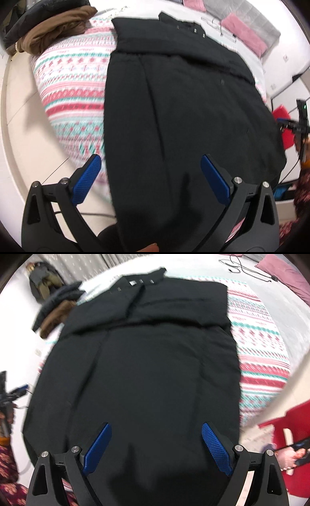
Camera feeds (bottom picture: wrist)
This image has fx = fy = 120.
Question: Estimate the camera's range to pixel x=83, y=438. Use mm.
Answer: 178 mm

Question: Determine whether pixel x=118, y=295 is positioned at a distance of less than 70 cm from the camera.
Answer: Yes

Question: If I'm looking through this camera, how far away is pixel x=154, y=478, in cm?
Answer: 12.9 cm

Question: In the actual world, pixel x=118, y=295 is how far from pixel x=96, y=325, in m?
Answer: 0.134 m

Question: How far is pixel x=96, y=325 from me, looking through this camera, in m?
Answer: 0.292 m

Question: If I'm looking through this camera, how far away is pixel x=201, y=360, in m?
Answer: 0.194 m

